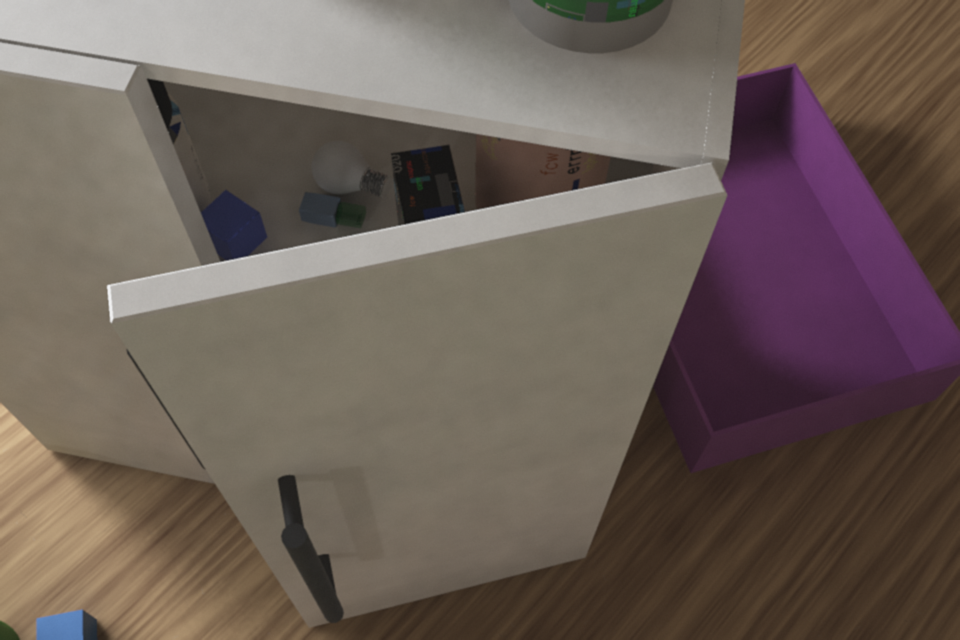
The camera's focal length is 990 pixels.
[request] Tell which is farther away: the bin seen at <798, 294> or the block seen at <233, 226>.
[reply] The bin
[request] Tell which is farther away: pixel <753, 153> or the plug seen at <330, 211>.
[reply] Pixel <753, 153>
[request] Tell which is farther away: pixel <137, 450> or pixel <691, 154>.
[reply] Pixel <137, 450>
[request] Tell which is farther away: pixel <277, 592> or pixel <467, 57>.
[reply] Pixel <277, 592>
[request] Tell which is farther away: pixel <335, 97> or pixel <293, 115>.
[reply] Pixel <293, 115>
